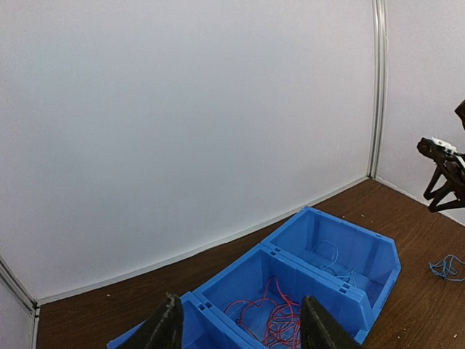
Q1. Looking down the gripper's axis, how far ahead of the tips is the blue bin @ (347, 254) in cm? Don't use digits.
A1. thirty centimetres

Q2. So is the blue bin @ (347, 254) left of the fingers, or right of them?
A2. right

